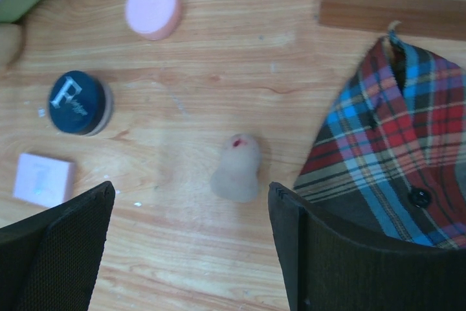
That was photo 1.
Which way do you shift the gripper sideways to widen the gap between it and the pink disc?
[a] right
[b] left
[a]
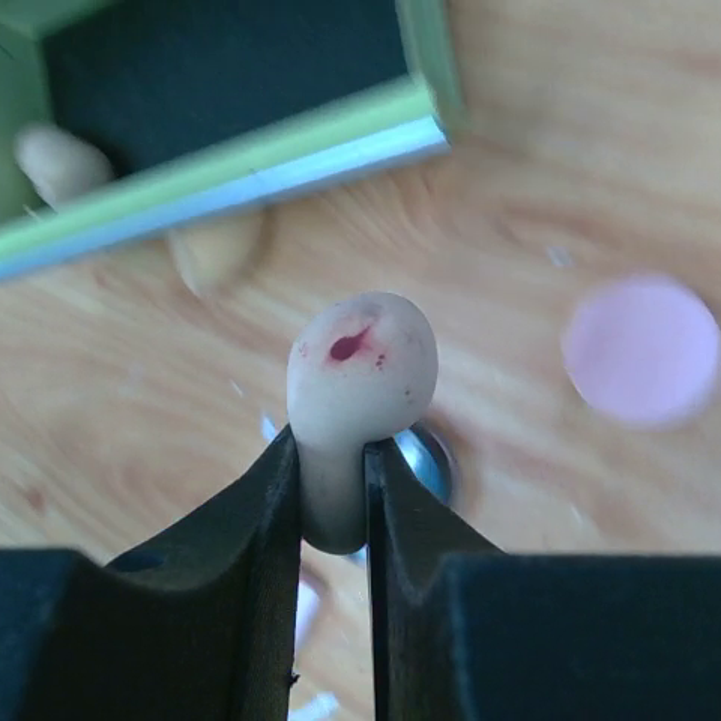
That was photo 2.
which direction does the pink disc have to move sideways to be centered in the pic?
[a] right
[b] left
[b]
